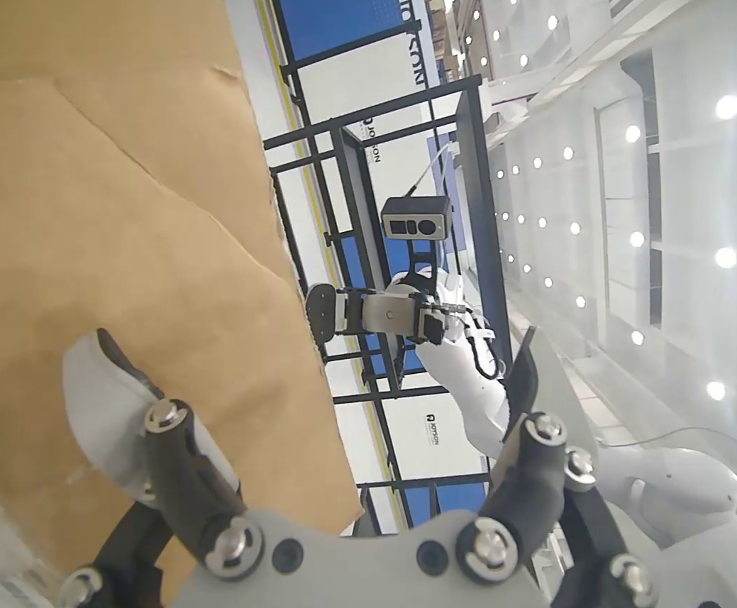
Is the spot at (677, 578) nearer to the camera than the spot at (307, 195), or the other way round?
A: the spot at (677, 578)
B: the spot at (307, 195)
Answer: A
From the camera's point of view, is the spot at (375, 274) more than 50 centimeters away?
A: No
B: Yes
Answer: B
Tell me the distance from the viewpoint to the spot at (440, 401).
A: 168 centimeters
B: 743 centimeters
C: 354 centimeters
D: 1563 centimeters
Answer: C
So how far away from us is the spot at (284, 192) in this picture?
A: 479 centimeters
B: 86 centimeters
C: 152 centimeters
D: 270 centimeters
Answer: D
